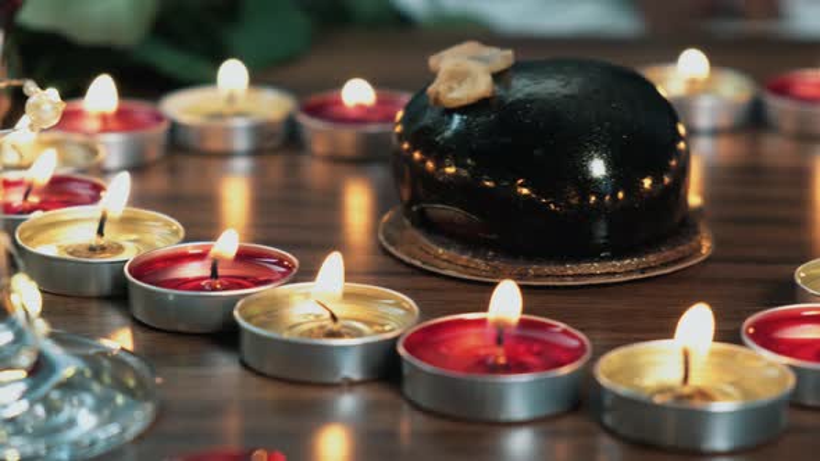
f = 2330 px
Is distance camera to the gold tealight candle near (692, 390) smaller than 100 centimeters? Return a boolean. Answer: true
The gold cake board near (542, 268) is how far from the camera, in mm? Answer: roughly 550 millimeters
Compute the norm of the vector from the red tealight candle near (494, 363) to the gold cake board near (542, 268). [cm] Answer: roughly 7.2 centimeters
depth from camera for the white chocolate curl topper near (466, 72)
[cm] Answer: roughly 55.4 centimeters
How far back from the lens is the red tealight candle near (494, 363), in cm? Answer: roughly 48.2 centimeters
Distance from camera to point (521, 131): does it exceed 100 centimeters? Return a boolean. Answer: false
